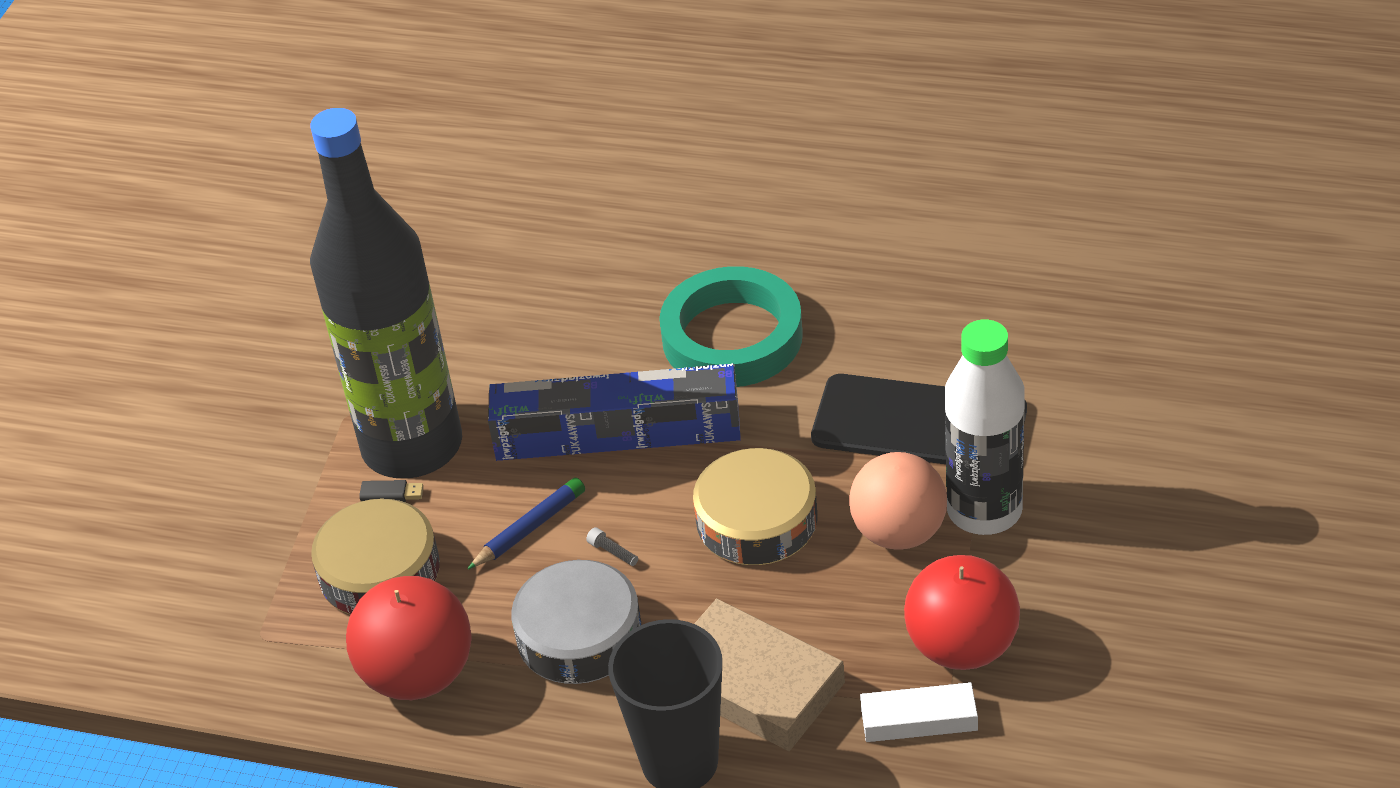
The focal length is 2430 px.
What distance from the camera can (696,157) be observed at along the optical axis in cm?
198.7

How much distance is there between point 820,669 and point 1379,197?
637 millimetres

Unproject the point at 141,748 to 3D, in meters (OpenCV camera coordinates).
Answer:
(-0.612, 0.388, 2.664)

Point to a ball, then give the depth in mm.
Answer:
[898,500], 1630 mm

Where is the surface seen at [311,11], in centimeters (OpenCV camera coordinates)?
(-34.7, -34.2, 217.3)

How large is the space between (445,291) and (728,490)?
0.342m

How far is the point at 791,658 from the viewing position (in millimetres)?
1587

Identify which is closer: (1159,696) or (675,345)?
(1159,696)

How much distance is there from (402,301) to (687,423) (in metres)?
0.231

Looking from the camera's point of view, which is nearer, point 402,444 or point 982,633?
point 982,633

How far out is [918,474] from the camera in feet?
5.374

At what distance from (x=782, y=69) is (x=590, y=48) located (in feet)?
0.563

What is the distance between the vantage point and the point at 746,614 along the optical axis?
5.302 feet

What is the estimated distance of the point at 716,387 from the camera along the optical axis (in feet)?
5.706

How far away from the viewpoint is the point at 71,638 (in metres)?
1.683

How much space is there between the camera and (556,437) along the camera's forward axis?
1751 millimetres

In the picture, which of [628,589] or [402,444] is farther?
[402,444]

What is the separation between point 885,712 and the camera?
156.1cm

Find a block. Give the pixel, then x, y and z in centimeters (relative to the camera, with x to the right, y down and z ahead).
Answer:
(919, 712), at (14.1, 20.4, 155.9)
